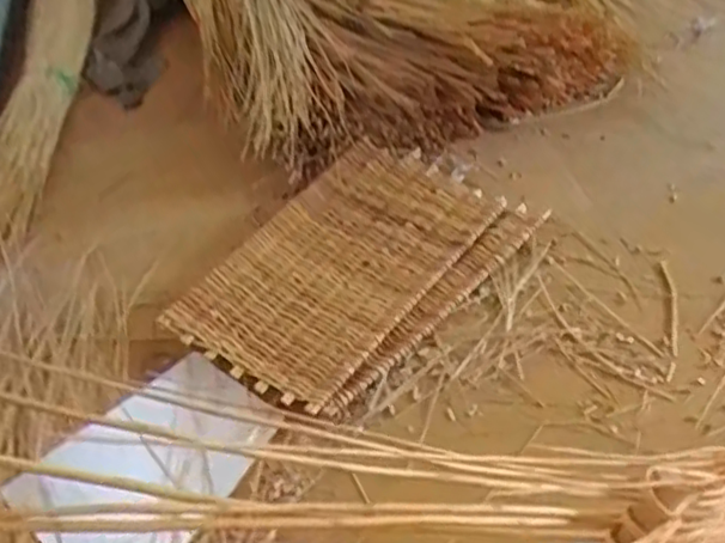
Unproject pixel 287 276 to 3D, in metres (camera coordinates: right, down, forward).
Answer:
(-0.124, 0.009, 1.241)

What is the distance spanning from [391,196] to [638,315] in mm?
449

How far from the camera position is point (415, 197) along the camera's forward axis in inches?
50.86

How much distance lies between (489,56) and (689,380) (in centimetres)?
61.4

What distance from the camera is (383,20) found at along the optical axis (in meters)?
1.438

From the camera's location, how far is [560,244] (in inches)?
48.95

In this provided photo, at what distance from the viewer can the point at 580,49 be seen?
1.390m

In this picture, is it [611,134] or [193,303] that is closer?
[193,303]

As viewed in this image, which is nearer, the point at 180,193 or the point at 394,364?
the point at 394,364

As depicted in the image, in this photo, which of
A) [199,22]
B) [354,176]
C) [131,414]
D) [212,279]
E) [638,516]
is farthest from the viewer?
[199,22]

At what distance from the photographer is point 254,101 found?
126.9cm

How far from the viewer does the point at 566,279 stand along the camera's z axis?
3.962 ft

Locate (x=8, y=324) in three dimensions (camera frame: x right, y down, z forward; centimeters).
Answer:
(-54.1, 8.2, 114.7)

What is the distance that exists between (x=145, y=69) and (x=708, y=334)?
1.395 m

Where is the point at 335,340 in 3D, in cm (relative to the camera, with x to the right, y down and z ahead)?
(-4.1, 10.5, 114.6)

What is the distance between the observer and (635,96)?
149.8cm

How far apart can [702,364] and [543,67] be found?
590mm

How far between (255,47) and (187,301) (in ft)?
1.725

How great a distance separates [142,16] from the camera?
161.9cm

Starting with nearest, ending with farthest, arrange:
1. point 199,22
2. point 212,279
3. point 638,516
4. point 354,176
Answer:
point 638,516 < point 212,279 < point 354,176 < point 199,22

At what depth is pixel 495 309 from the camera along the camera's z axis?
118.0 centimetres

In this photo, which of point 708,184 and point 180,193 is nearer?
point 708,184

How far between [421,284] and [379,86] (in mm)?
403
